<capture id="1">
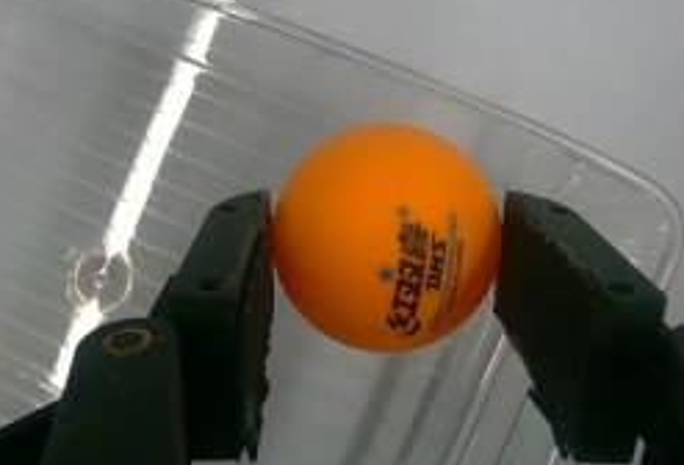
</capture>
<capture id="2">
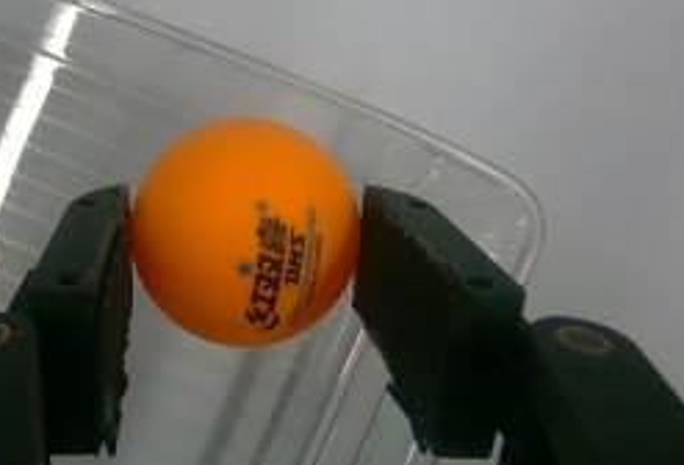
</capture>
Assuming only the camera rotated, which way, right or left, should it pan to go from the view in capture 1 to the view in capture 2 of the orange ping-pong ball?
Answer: right
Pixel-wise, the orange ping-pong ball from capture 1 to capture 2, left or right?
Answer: left
